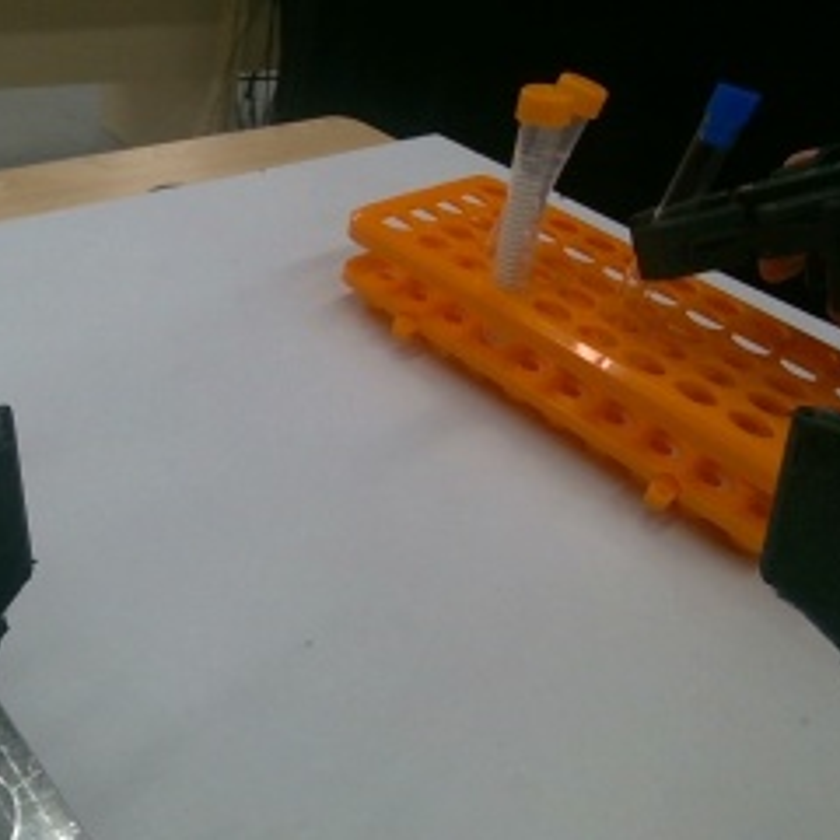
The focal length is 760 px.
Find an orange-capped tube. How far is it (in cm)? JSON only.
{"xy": [558, 106], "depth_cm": 28.6}
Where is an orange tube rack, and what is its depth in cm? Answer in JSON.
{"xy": [652, 365], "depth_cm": 31.4}
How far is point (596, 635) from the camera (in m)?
0.260
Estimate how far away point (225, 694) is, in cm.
21.8
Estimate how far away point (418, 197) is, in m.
0.399
